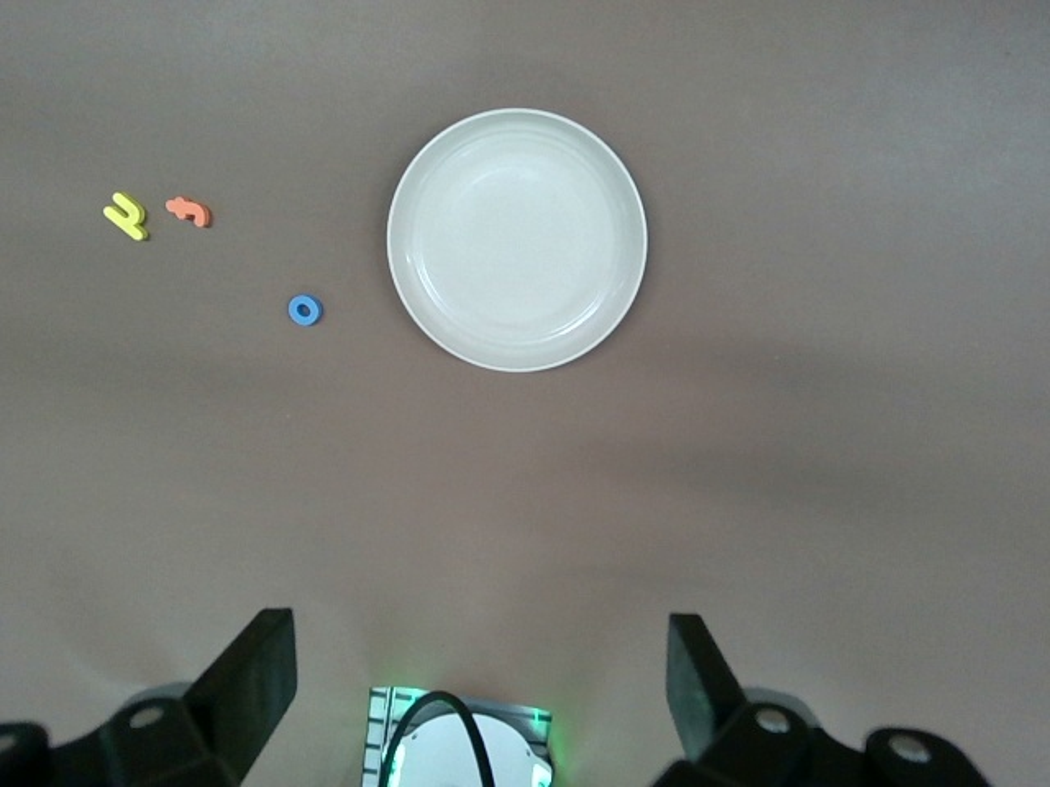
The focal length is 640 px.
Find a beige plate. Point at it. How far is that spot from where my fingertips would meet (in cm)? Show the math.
Where the fingertips would meet: at (487, 627), depth ≈ 16.4 cm
Beige plate: at (517, 238), depth ≈ 50.3 cm
Ahead = object depth − fingertip depth = 50.3 − 16.4 = 33.9 cm
Right of the fingertips ≈ 0.2 cm
Down from the fingertips ≈ -18.5 cm
Straight-line distance = √(ahead² + right² + down²) = √(33.9² + 0.2² + (-18.5)²) = 38.6 cm
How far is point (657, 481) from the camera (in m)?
0.575
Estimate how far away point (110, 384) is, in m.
0.559
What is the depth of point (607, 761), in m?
0.693
